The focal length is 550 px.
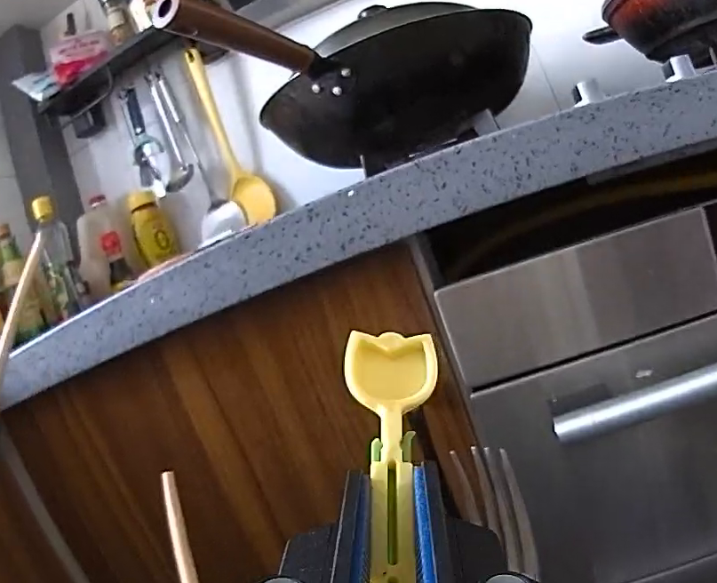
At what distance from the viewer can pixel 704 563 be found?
1.161 ft

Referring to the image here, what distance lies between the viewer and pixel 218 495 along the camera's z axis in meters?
0.437

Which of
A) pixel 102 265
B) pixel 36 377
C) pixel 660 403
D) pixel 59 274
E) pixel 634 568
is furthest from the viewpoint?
pixel 102 265

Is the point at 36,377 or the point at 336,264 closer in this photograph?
the point at 336,264

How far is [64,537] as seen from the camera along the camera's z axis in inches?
19.75

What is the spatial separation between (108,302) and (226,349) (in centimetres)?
10.2

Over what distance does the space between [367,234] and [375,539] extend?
0.849 ft

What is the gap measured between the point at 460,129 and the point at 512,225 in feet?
0.810

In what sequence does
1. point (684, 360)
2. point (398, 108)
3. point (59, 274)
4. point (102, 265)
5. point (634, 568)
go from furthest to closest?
1. point (102, 265)
2. point (59, 274)
3. point (398, 108)
4. point (634, 568)
5. point (684, 360)

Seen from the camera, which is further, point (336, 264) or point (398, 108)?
point (398, 108)

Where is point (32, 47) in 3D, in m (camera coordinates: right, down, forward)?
(-0.747, -0.576, 1.003)

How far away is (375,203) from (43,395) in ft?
1.231

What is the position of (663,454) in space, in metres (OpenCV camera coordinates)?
(0.227, 0.118, 0.350)

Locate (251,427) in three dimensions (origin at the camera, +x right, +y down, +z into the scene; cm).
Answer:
(-8.5, 10.6, 41.8)

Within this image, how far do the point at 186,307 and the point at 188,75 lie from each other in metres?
0.719

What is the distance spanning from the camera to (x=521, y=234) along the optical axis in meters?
0.387

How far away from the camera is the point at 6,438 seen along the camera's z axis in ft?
1.607

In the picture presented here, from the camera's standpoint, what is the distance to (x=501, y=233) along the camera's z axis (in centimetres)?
39.8

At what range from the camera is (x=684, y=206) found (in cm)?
33.2

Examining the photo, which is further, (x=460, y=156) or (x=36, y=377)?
(x=36, y=377)

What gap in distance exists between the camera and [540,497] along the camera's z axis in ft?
1.232

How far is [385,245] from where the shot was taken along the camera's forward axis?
1.224ft

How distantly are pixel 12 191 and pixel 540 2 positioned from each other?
3.557 feet
